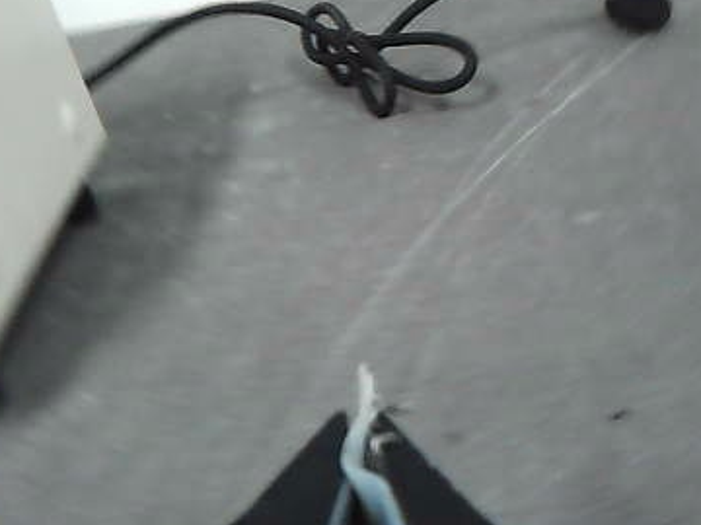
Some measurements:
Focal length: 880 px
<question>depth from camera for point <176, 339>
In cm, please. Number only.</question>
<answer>36.5</answer>
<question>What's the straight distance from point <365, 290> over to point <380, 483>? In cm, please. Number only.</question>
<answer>26.3</answer>
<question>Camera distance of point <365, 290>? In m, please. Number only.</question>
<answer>0.365</answer>
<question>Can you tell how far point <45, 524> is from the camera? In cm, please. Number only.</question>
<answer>29.5</answer>
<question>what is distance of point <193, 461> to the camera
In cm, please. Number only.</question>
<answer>30.4</answer>
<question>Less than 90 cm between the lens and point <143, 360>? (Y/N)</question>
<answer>Y</answer>
